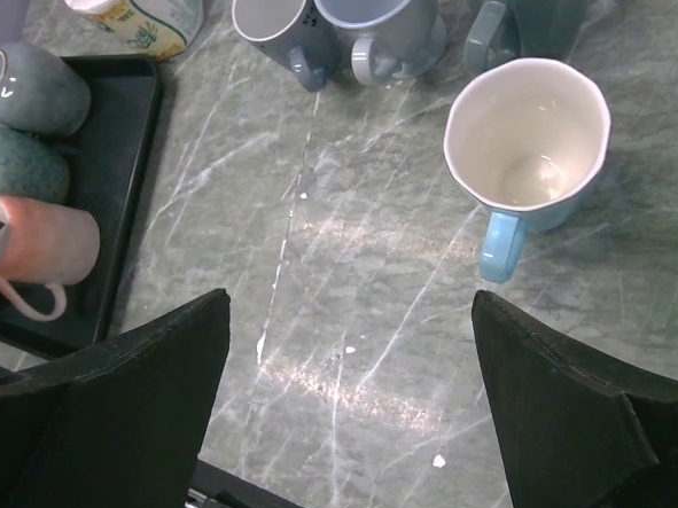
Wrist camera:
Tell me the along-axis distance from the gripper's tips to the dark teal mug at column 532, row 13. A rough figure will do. 20 centimetres
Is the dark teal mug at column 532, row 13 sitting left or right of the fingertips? Right
